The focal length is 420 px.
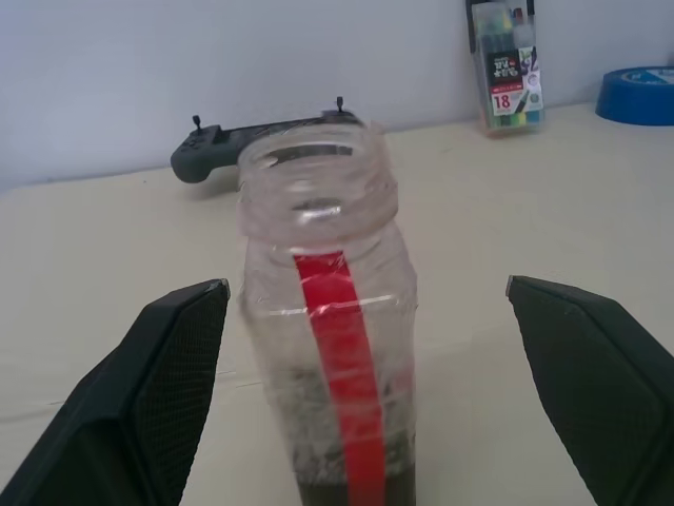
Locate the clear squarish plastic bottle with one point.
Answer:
[325,358]

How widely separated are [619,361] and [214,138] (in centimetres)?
46.5

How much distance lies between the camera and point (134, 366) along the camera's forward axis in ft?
0.20

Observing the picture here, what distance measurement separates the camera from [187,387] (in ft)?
0.24

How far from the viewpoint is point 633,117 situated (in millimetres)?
516

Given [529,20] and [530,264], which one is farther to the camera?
[529,20]

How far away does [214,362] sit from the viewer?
90mm

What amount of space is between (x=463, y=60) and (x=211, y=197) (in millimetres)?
382

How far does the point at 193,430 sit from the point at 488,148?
50.5 centimetres

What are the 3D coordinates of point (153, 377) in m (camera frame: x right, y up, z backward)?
(-0.028, -0.019, -0.062)

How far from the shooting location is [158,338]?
67 mm

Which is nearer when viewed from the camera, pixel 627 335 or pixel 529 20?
pixel 627 335

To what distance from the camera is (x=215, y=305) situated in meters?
0.09

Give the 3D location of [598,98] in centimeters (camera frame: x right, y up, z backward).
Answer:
(35.8, 21.4, -56.4)

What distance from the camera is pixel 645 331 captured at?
0.221ft

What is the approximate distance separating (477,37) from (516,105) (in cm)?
9.8

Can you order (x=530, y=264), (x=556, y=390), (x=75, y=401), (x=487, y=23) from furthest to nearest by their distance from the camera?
(x=487, y=23) > (x=530, y=264) > (x=556, y=390) > (x=75, y=401)

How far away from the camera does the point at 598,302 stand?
7.5 centimetres
